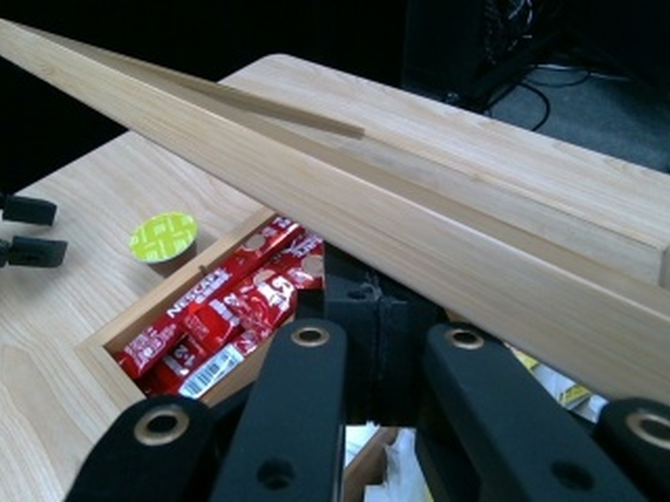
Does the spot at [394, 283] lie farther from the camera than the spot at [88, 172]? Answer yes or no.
no
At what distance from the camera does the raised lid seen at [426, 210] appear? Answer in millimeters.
About 79 millimeters from the camera.
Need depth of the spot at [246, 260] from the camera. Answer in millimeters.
It's about 261 millimeters away.
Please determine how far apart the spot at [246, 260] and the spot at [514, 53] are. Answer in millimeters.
Roughly 1697 millimeters.
